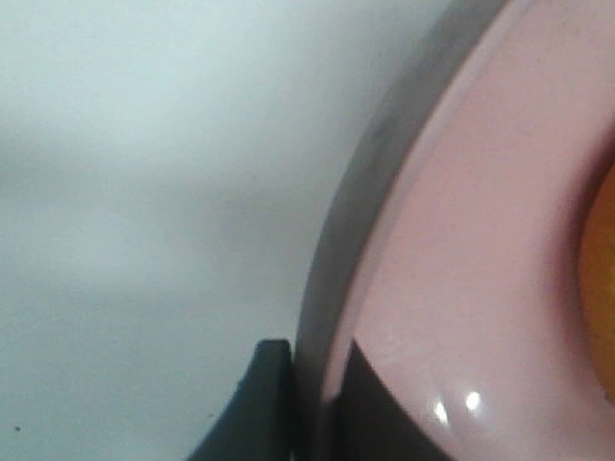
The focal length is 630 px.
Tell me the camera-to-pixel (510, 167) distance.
From the lens, pixel (510, 167) is about 12 centimeters away.
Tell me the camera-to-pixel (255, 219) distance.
From the lens, pixel (255, 219) is about 19 centimeters away.
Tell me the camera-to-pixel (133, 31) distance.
From the lens, pixel (133, 31) is about 16 centimeters away.
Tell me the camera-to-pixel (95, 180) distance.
From the lens, pixel (95, 180) is about 16 centimeters away.
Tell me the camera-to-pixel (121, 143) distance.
From the lens, pixel (121, 143) is about 16 centimeters away.
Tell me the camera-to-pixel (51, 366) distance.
From the lens, pixel (51, 366) is about 17 centimeters away.
